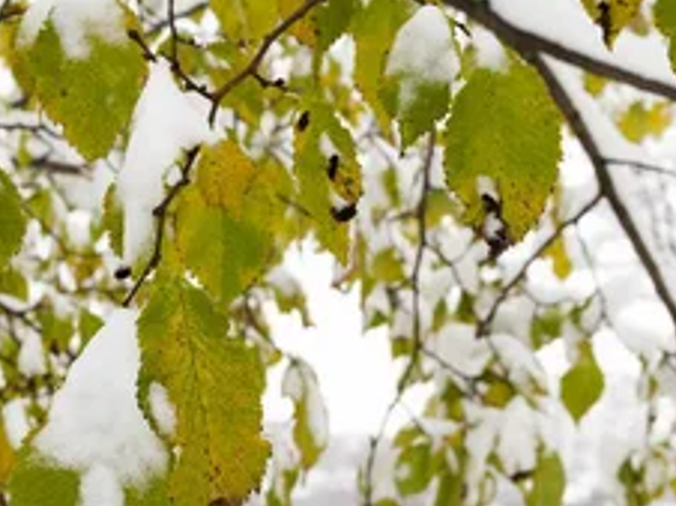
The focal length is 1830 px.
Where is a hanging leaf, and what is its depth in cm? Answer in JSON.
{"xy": [504, 151], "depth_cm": 56.9}
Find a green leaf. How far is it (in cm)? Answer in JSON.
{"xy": [204, 402], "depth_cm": 49.3}
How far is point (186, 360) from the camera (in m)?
0.49
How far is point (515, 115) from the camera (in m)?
0.57
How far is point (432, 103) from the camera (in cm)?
58.6
